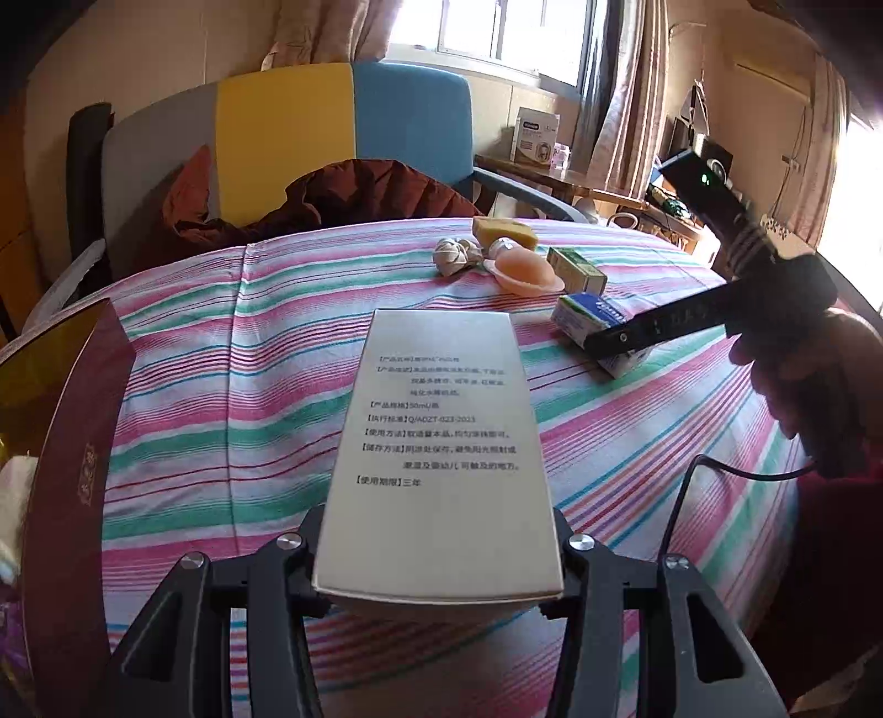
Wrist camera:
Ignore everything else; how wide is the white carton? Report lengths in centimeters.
5
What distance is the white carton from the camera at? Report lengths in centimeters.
9
